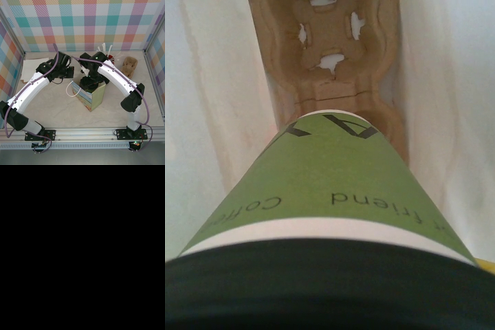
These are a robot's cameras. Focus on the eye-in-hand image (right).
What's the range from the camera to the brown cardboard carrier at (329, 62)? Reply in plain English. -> From the viewpoint of this photo, the brown cardboard carrier at (329, 62) is 23.2 cm away.
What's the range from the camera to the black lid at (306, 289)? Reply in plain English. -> From the viewpoint of this photo, the black lid at (306, 289) is 4.1 cm away.
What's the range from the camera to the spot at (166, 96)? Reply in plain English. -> From the viewpoint of this photo, the spot at (166, 96) is 28.2 cm away.
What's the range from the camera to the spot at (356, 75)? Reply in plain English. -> From the viewpoint of this photo, the spot at (356, 75) is 22.5 cm away.
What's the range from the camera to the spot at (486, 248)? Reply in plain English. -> From the viewpoint of this photo, the spot at (486, 248) is 32.8 cm away.
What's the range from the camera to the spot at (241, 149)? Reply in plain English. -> From the viewpoint of this photo, the spot at (241, 149) is 30.1 cm away.
